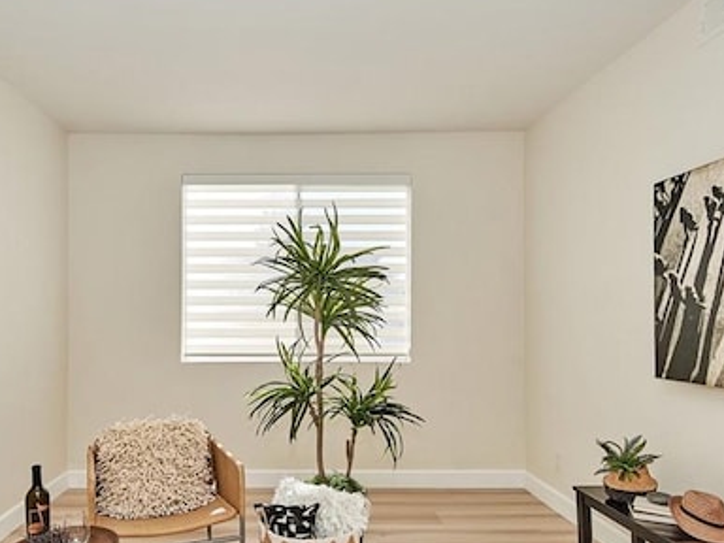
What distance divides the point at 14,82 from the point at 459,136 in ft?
9.99

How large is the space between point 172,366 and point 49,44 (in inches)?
90.4

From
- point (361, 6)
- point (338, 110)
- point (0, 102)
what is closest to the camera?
point (361, 6)

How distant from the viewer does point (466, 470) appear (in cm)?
439

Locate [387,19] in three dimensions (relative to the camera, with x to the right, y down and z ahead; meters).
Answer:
(0.10, -1.15, 2.84)

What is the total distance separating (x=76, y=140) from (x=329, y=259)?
253 cm

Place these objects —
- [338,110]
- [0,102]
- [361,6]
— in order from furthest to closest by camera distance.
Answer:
1. [338,110]
2. [0,102]
3. [361,6]

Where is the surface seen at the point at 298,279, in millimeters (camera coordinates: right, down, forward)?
(-336, 49, 2981)

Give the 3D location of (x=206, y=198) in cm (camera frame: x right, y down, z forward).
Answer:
(-119, -55, 436)

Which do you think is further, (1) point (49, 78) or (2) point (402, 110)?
(2) point (402, 110)

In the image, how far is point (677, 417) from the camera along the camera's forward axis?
9.28 ft

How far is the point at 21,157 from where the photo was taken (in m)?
3.48

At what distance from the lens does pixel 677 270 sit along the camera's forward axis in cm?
283

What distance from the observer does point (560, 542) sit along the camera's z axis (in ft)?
11.1

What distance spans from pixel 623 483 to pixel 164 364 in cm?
304

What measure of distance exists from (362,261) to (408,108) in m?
1.15

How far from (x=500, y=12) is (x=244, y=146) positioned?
216 centimetres

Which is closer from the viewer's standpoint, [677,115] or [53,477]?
[677,115]

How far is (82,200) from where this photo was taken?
422 cm

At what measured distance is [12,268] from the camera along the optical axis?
330 cm

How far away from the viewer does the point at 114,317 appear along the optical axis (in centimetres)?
418

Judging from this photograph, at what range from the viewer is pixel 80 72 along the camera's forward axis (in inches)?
126

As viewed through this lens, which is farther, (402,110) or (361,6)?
(402,110)
